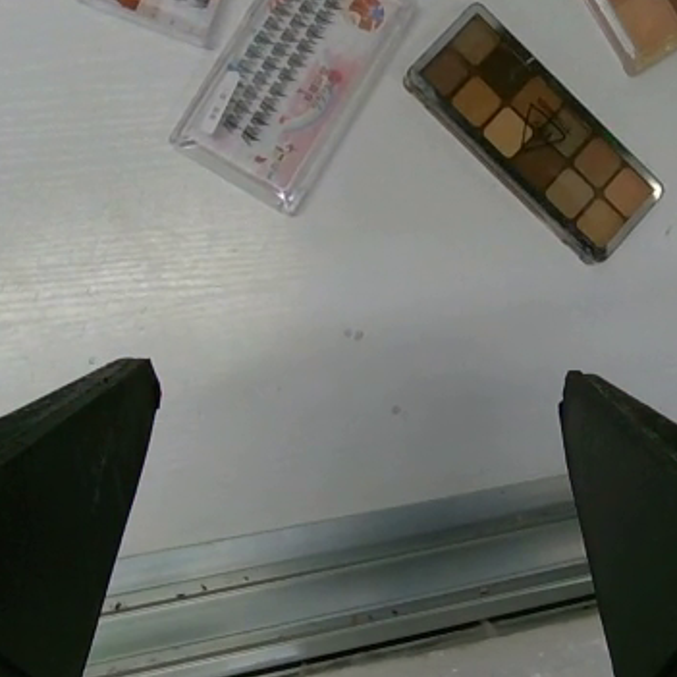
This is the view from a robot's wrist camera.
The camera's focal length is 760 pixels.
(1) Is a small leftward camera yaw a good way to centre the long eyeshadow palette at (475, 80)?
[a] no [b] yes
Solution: a
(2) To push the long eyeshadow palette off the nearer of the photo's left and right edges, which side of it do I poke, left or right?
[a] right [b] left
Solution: b
